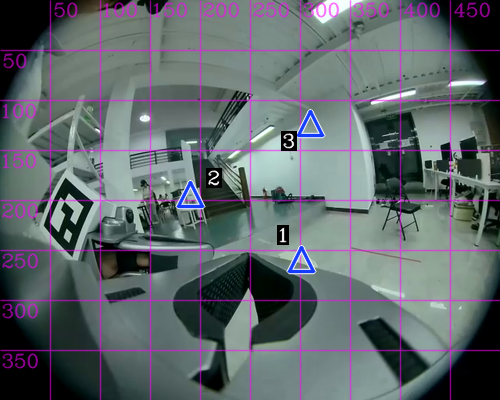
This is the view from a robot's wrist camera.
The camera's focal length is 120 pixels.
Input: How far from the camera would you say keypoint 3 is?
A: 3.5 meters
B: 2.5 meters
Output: B
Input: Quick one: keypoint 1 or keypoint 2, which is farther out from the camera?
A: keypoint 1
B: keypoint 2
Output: B
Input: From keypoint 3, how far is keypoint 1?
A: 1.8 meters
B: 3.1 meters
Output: B
